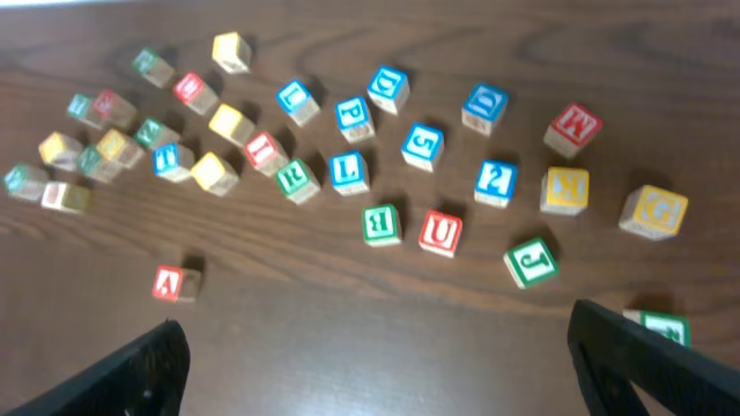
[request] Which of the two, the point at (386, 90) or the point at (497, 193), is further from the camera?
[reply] point at (386, 90)
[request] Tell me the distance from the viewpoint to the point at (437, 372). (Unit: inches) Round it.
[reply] 13
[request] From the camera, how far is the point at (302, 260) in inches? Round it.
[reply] 15
